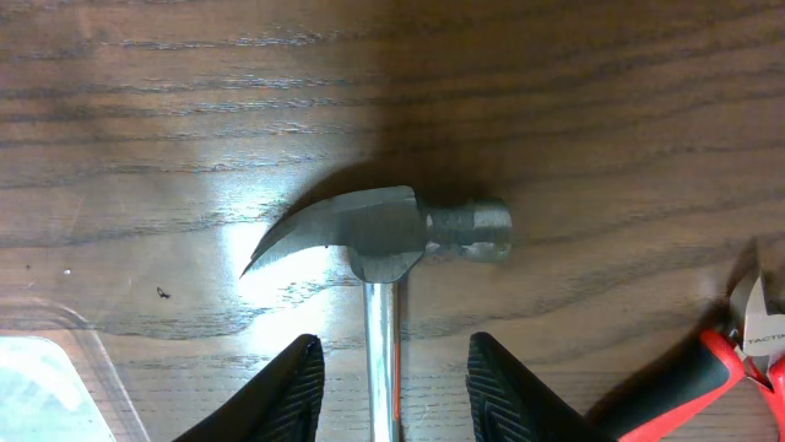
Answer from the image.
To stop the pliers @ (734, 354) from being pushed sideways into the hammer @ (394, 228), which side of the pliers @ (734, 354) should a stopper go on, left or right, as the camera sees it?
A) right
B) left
B
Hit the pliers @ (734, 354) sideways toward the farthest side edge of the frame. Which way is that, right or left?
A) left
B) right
A
